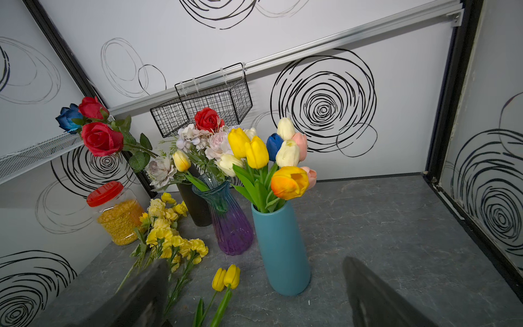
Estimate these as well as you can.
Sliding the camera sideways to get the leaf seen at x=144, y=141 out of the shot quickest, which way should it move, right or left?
right
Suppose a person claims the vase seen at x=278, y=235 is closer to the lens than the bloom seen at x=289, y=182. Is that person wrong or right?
wrong
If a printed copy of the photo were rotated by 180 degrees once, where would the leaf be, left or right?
right
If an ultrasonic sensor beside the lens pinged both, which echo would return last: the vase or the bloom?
the vase
